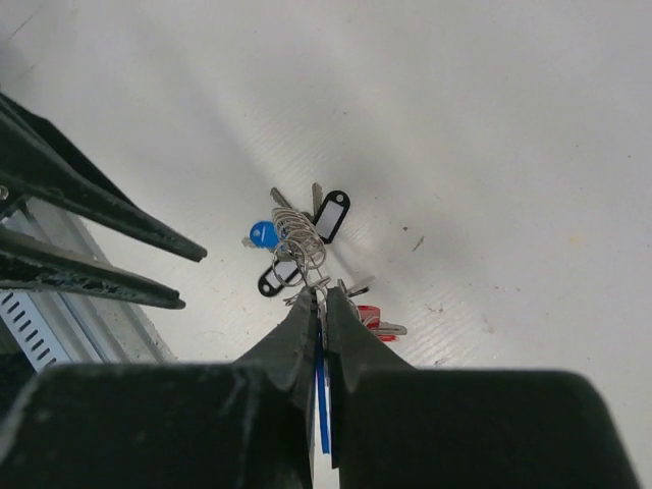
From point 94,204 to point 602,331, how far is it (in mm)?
347

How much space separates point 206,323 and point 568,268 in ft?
0.998

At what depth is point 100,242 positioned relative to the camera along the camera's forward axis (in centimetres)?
37.1

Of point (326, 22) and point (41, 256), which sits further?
point (326, 22)

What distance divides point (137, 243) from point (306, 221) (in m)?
0.161

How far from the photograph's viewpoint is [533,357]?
31.0 cm

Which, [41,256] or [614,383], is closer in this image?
[41,256]

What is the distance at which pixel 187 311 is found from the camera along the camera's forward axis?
35.5 centimetres

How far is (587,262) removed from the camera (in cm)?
30.5

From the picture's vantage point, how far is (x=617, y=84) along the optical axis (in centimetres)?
30.4

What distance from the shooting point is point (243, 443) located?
0.030m

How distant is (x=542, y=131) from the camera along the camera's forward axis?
1.024 ft

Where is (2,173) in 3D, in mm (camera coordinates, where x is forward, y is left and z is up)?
(89, 73, 17)

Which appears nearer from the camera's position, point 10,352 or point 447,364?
point 447,364

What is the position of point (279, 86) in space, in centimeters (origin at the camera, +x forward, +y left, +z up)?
(34.6, 4.2, 14.1)

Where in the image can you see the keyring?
[295, 236]

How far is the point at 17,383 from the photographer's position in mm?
381

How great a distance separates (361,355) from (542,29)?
34.5cm
